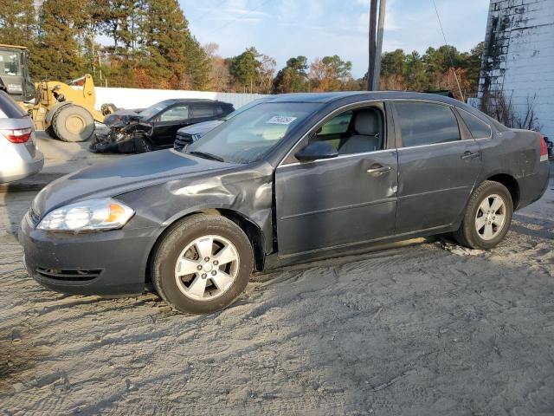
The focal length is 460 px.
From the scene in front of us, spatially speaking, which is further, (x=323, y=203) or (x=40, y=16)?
(x=40, y=16)

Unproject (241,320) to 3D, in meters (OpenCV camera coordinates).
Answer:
(-0.26, 0.81, 3.35)

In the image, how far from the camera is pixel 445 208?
174 inches

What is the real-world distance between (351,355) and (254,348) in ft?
2.03

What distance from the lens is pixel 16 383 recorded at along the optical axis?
258 cm

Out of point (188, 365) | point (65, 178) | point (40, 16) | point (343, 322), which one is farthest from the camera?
point (40, 16)

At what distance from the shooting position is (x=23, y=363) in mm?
2764

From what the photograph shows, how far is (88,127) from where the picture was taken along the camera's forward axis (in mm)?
15102

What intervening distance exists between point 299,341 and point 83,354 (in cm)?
136

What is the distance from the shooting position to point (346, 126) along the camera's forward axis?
4406 mm

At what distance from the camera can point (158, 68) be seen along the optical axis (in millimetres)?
45000

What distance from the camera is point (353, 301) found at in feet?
12.0

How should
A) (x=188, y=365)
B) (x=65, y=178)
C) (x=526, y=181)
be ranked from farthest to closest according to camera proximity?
(x=526, y=181) → (x=65, y=178) → (x=188, y=365)

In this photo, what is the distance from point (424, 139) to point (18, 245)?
4214mm

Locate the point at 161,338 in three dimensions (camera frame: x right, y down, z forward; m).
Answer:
(-0.77, 0.87, 3.09)

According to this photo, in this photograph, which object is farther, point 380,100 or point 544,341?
point 380,100

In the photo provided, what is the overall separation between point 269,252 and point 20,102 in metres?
15.1

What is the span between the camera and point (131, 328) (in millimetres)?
3217

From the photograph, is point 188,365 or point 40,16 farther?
point 40,16

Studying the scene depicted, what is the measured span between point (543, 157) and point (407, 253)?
1.92 meters

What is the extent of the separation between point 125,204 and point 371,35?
1445 cm

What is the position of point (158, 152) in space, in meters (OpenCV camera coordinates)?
(-1.15, -0.54, 4.49)

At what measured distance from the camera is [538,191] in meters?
5.10
